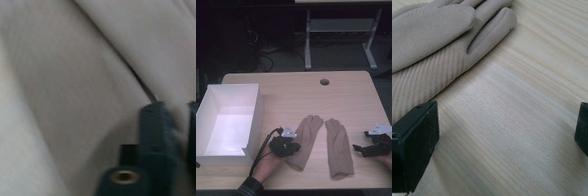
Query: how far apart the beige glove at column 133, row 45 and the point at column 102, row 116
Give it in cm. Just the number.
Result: 3.3
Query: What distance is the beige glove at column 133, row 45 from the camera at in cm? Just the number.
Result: 12.2
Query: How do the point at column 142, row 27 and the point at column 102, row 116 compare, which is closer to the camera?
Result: point at column 102, row 116
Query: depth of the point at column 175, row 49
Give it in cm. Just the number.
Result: 12.2
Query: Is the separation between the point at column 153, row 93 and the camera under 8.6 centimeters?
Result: nope
